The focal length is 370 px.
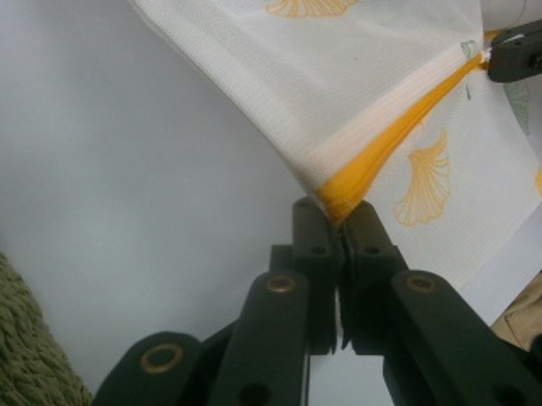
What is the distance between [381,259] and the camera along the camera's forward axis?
7.8 centimetres

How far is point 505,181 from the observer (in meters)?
0.241

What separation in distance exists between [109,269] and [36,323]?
30 millimetres

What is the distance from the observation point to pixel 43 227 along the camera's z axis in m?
0.143

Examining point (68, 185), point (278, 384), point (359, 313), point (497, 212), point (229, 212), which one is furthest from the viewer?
point (497, 212)

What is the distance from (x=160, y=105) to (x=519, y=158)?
0.787ft

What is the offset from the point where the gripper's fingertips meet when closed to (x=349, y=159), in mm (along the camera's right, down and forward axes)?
(6, -20, -8)

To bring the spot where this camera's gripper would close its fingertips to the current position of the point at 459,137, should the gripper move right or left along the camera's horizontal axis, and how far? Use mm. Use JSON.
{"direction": "right", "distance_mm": 104}

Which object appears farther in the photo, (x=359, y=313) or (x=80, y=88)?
(x=80, y=88)

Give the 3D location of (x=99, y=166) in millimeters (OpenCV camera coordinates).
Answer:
(-69, -15, 153)

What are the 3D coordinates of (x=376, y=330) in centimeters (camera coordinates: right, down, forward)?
(2.3, 2.8, 7.8)

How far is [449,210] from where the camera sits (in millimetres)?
219

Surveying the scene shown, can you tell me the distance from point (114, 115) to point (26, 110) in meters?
0.030

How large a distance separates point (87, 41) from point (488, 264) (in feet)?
0.849

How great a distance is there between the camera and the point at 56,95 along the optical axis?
0.490 ft

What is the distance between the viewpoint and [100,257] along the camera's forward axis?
150 millimetres

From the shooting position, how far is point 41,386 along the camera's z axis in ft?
0.358

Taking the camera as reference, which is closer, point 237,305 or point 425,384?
point 425,384

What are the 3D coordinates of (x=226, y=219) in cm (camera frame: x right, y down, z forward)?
(-2.0, 0.7, 17.1)

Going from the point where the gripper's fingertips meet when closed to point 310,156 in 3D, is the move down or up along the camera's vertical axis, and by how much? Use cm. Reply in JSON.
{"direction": "up", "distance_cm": 2.0}

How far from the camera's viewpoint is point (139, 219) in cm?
15.7

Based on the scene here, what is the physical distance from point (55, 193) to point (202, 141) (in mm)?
62

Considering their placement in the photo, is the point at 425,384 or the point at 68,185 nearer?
the point at 425,384

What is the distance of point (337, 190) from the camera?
0.319ft

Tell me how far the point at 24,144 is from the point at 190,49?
0.082m

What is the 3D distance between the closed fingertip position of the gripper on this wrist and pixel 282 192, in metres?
0.073

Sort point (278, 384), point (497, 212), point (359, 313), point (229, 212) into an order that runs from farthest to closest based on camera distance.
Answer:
point (497, 212), point (229, 212), point (359, 313), point (278, 384)
